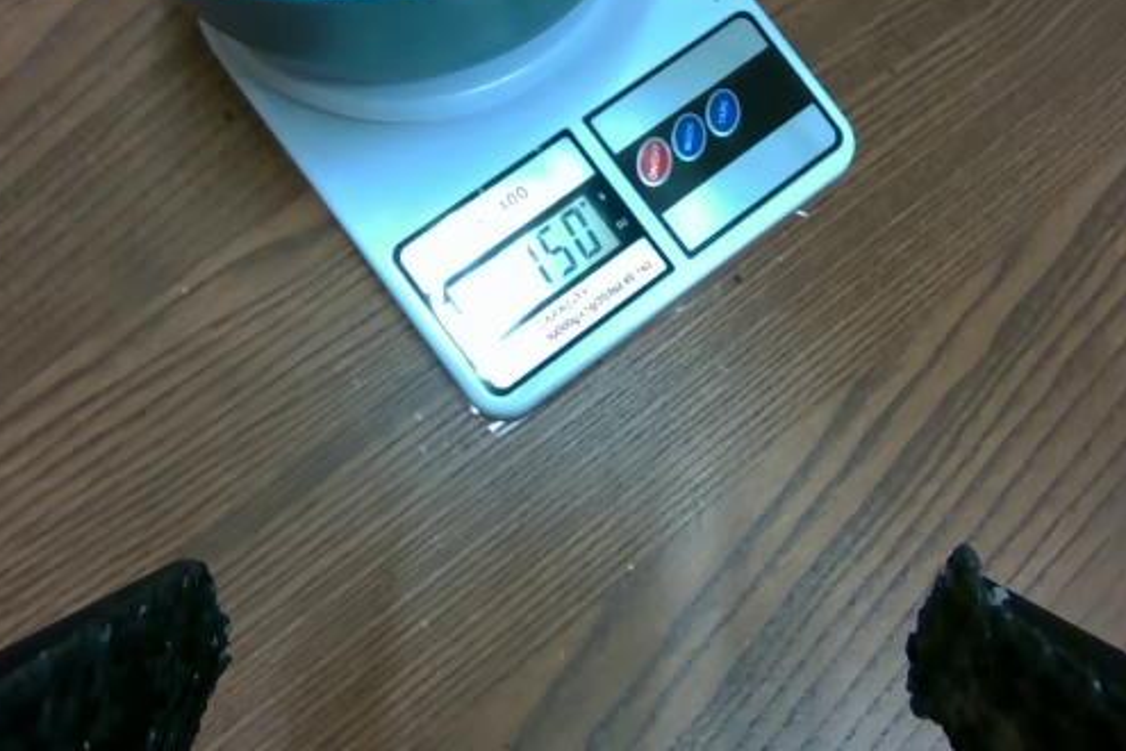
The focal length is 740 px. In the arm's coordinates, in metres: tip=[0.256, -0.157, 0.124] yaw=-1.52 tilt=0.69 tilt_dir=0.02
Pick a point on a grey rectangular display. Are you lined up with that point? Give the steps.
Grey rectangular display: at (549, 251)
Going straight down, the gripper lands at: (569, 557)
Error right in the image ≈ -0.007 m
Error up in the image ≈ 0.090 m
Image right, in the arm's axes = (cos(yaw), sin(yaw)) = (cos(-1.52), sin(-1.52)) = (0.051, -0.999)
Image up, in the arm's axes = (-sin(yaw), cos(yaw)) = (0.999, 0.051)
Move = error right × image right + error up × image up = -0.007 × (0.051, -0.999) + 0.090 × (0.999, 0.051) = (0.090, 0.012) m
New position = tip + move = (0.256, -0.157) + (0.090, 0.012) = (0.346, -0.145) m
Length of the move = √(0.090² + 0.012²) = 0.091 m
Lined up (within 0.02 m)? 0.091 ≥ 0.02, so no
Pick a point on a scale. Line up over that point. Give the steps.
Scale: at (742, 69)
Going straight down, the gripper lands at: (569, 557)
Error right in the image ≈ 0.054 m
Error up in the image ≈ 0.154 m
Image right, in the arm's axes = (cos(yaw), sin(yaw)) = (cos(-1.52), sin(-1.52)) = (0.051, -0.999)
Image up, in the arm's axes = (-sin(yaw), cos(yaw)) = (0.999, 0.051)
Move = error right × image right + error up × image up = 0.054 × (0.051, -0.999) + 0.154 × (0.999, 0.051) = (0.157, -0.046) m
New position = tip + move = (0.256, -0.157) + (0.157, -0.046) = (0.413, -0.203) m
Length of the move = √(0.157² + (-0.046)²) = 0.164 m
Already lined up (within 0.02 m)? 0.164 ≥ 0.02, so no
